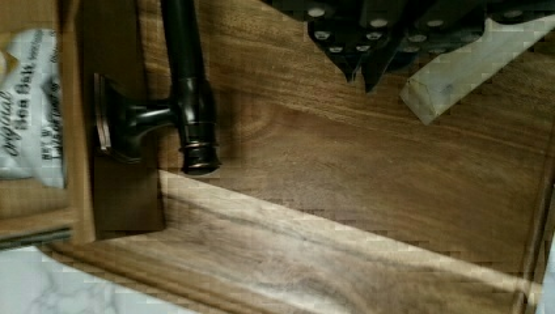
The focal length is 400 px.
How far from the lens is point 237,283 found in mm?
296

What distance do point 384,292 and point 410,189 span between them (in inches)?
2.95

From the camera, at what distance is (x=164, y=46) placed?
0.324 metres

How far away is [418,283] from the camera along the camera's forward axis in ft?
0.925

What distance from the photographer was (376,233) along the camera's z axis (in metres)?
0.290

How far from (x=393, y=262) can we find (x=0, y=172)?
0.935 ft

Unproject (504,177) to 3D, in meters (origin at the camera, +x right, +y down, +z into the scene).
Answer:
(0.155, 0.017, 0.284)

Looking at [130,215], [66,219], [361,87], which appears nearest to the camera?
[66,219]

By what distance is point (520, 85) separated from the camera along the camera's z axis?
29.0 cm

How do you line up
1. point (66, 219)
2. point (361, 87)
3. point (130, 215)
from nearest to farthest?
point (66, 219)
point (130, 215)
point (361, 87)

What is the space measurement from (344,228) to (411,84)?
0.365 feet

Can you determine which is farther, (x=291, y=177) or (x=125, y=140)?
(x=291, y=177)

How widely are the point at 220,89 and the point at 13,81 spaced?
0.137 meters

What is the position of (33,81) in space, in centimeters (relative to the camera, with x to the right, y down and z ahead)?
(-16.3, -4.6, 26.4)

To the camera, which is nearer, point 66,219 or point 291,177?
point 66,219

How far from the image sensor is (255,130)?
1.014 feet

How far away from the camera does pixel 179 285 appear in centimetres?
30.0

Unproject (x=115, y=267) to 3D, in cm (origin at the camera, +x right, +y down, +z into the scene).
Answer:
(-12.6, 8.7, 30.6)

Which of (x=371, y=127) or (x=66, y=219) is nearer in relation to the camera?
(x=66, y=219)

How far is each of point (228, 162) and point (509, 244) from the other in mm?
207

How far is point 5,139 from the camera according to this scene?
0.863 feet

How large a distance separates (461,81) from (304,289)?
0.180 meters

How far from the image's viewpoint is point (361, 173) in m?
0.296
